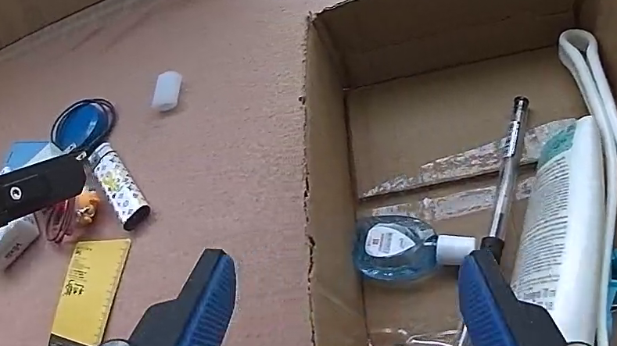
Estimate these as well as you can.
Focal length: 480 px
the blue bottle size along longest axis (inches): 2
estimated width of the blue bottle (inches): 1
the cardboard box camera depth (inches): 11
